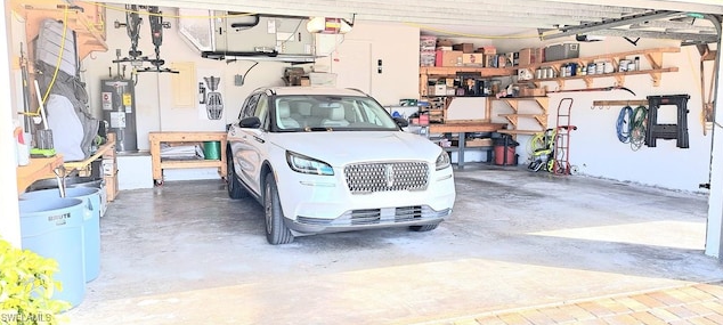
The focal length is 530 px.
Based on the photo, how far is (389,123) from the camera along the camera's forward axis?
5577 millimetres

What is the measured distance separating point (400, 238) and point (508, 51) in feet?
26.5

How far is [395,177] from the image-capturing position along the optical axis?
4.42m

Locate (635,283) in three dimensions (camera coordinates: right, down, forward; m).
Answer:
(1.95, 0.86, 3.74)

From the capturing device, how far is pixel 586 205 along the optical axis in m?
6.64

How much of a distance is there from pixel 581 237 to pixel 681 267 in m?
0.99

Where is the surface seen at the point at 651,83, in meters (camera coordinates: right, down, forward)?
(4.54, -1.23, 8.24)

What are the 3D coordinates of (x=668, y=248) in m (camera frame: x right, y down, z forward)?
(2.73, 0.76, 4.68)

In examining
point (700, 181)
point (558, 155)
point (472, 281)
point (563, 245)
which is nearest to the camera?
point (472, 281)

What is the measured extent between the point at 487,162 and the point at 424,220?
7.70m

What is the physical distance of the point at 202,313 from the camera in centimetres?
320

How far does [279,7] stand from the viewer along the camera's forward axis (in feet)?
13.4

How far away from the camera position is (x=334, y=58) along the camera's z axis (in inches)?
387

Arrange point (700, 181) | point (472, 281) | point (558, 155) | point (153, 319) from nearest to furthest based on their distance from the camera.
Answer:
point (153, 319), point (472, 281), point (700, 181), point (558, 155)

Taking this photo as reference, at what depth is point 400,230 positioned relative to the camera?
5.27 m

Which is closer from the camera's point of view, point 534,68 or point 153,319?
point 153,319

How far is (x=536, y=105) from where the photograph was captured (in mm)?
10960

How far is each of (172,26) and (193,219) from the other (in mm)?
4208

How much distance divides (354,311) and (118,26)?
22.8 ft

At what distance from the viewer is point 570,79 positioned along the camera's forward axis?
9.80 meters

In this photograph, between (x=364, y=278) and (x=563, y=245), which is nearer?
(x=364, y=278)

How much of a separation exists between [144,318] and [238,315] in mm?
547
